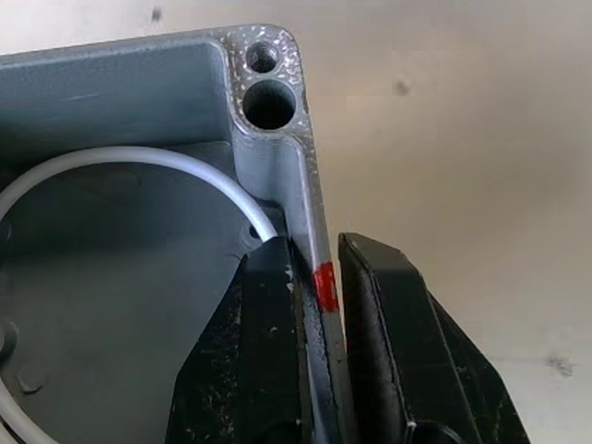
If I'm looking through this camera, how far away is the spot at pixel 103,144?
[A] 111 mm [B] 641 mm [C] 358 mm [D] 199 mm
A
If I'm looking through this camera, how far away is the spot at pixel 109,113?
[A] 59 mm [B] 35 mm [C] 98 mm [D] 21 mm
C
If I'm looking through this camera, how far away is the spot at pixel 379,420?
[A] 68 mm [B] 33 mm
A
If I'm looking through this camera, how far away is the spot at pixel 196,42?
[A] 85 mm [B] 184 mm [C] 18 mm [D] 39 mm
A
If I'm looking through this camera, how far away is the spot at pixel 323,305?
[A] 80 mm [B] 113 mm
A
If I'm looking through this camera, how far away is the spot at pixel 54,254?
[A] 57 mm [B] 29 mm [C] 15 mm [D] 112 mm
D
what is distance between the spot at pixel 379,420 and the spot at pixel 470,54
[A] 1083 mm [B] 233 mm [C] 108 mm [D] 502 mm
C
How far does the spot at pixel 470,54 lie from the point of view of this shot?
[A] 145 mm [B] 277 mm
A
